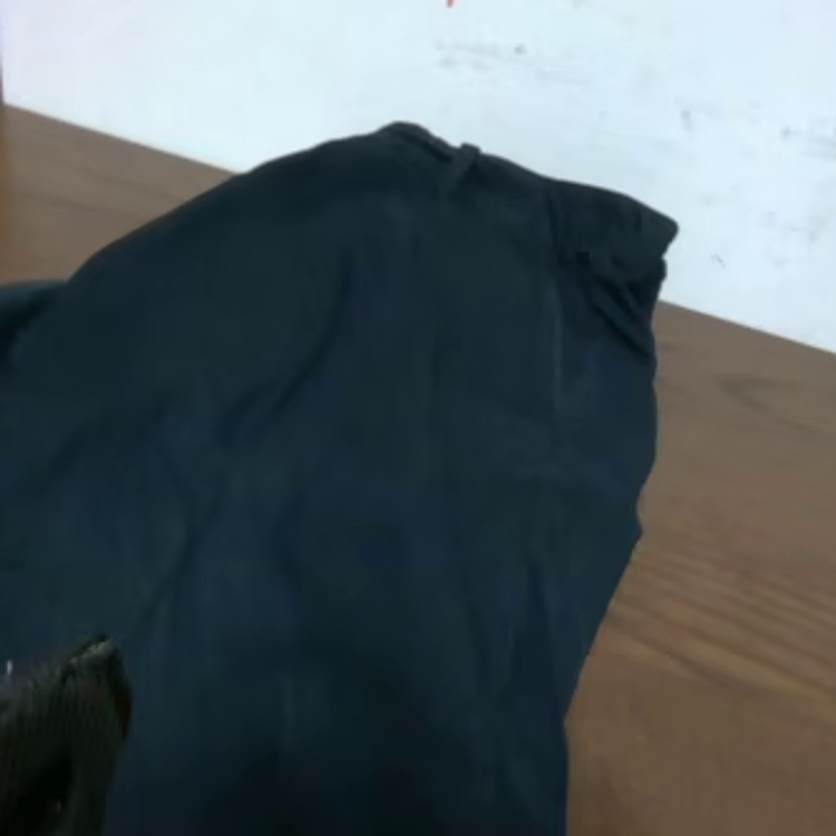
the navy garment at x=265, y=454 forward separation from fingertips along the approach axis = 0.177m.
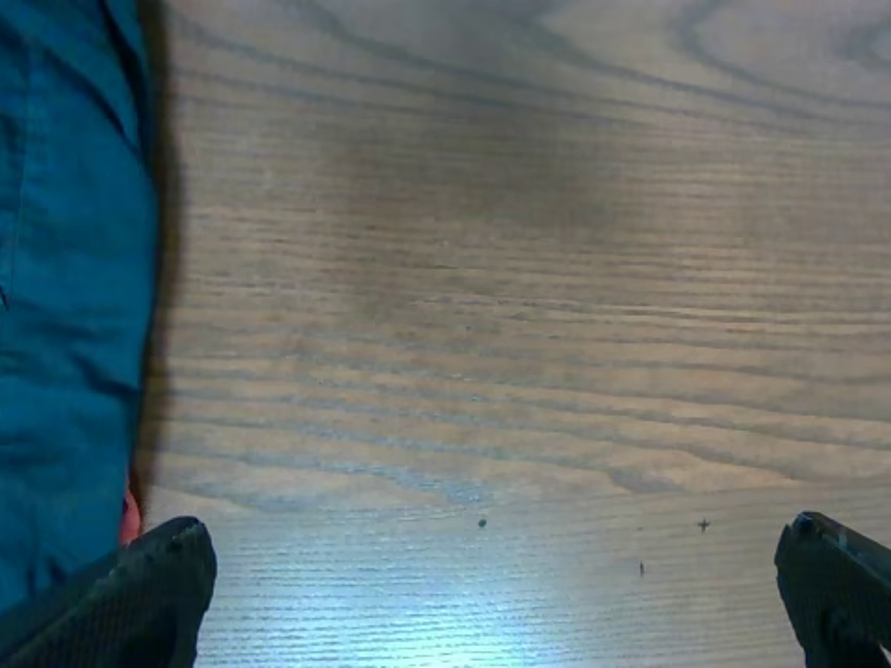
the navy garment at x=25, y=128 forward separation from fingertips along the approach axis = 0.170m.
